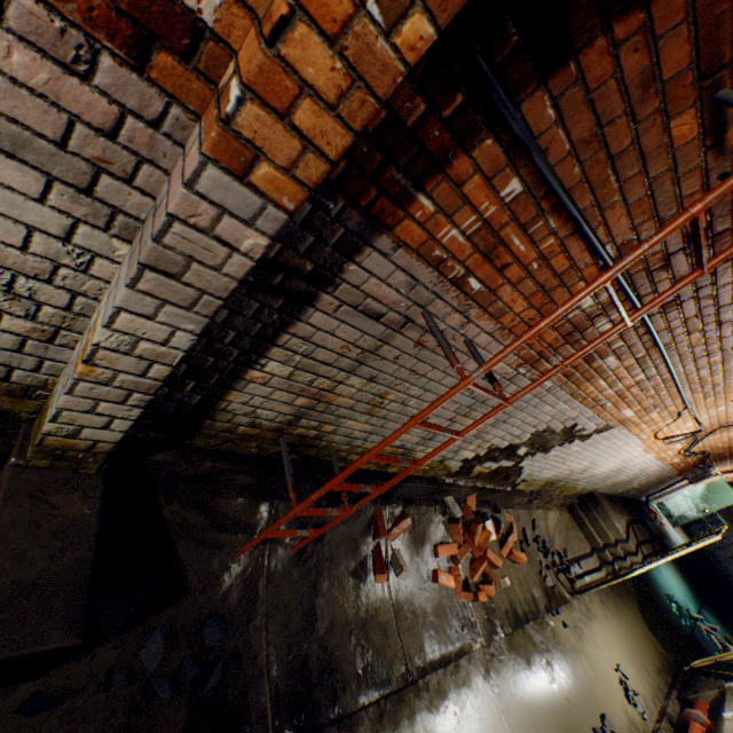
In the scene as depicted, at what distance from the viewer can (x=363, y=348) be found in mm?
1946

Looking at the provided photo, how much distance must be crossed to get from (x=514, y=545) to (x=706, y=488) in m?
11.6

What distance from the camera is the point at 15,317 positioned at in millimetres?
1272

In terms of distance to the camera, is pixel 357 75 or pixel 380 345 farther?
pixel 380 345

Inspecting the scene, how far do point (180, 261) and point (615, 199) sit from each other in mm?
1734

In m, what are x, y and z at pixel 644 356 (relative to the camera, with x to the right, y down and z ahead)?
(2.26, -0.08, 2.98)

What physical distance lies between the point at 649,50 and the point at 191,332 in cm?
169

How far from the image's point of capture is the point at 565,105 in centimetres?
120

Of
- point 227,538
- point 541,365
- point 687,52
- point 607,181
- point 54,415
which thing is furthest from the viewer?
point 541,365

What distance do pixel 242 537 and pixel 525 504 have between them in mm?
4953

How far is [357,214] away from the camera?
134cm

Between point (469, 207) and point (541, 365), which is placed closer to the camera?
point (469, 207)

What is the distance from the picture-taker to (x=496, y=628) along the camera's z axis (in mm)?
4000

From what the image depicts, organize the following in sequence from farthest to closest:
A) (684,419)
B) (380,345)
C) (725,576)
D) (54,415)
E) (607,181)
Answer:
(725,576) > (684,419) > (380,345) > (607,181) > (54,415)

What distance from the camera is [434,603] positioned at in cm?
353

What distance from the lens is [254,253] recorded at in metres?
1.11

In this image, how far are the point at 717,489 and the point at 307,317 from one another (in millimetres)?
16158

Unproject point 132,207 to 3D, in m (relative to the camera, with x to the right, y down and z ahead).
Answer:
(-0.71, -0.48, 1.12)

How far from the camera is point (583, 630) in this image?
5605mm

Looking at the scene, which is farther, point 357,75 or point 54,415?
point 54,415

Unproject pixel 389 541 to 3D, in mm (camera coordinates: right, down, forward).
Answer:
(218, 1622, 3404)

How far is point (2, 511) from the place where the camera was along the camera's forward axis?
4.65ft

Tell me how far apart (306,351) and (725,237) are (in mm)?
2194
